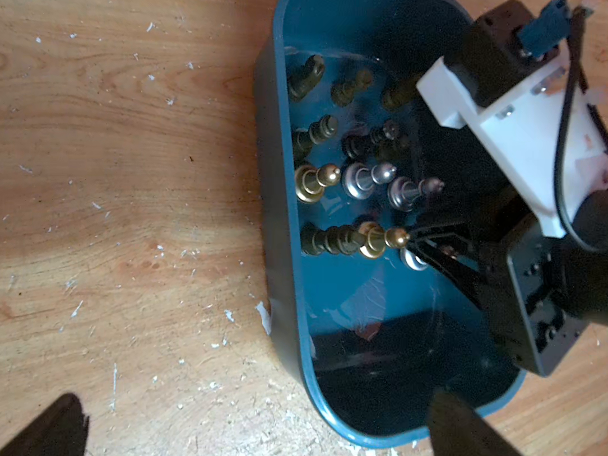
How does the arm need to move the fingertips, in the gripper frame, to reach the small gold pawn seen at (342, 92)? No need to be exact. 7 cm right, then 3 cm up, then 21 cm forward.
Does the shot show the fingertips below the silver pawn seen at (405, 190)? Yes.
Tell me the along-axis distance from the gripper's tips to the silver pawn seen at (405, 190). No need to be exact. ~19 cm.
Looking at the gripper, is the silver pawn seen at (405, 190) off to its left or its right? Right.
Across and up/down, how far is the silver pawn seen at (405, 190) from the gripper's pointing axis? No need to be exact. 11 cm right, then 3 cm down.
